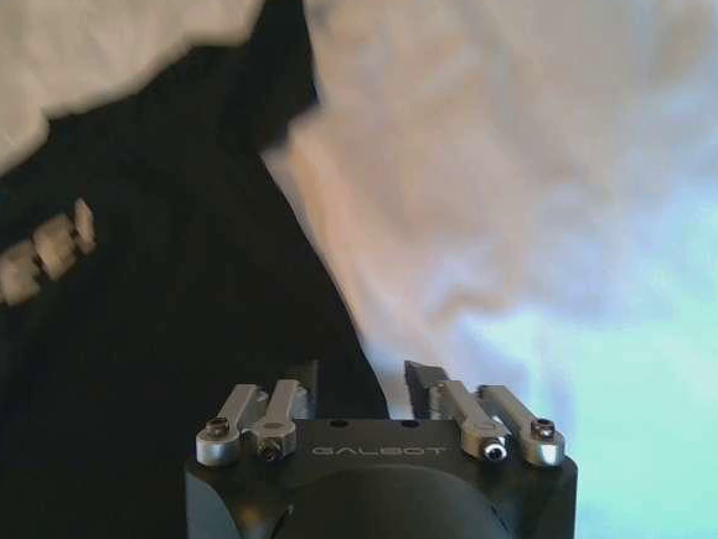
the spot at (495, 156) distance from viewpoint: 29.9 centimetres
the spot at (553, 48) distance from viewpoint: 31.6 centimetres
the spot at (335, 57) distance from viewpoint: 40.1 centimetres
the spot at (670, 381) distance from viewpoint: 23.1 centimetres
the spot at (706, 70) distance from viewpoint: 27.6 centimetres
the spot at (135, 40) distance from viewpoint: 55.5 centimetres
the spot at (688, 416) distance from lens: 22.5 centimetres
